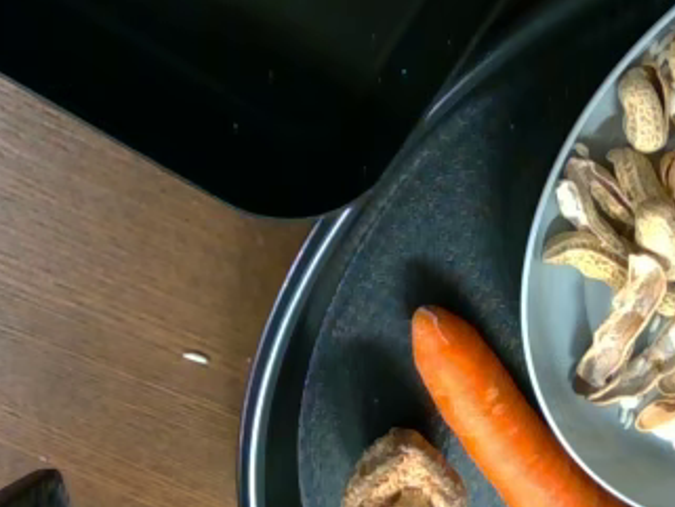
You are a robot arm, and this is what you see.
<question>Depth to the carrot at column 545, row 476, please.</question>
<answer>approximately 0.189 metres</answer>
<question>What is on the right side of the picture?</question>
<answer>It is a bowl holding peanuts and peanut shells.</answer>
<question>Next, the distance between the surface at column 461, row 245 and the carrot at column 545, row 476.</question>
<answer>approximately 0.070 metres</answer>
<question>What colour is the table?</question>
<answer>Brown</answer>
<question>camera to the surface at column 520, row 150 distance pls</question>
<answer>approximately 0.178 metres</answer>
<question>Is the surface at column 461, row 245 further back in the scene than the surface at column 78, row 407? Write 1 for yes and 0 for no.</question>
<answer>0</answer>
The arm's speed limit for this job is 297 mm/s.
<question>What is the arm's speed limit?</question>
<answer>297 mm/s</answer>
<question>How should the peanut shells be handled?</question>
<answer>Gently, they crush easily</answer>
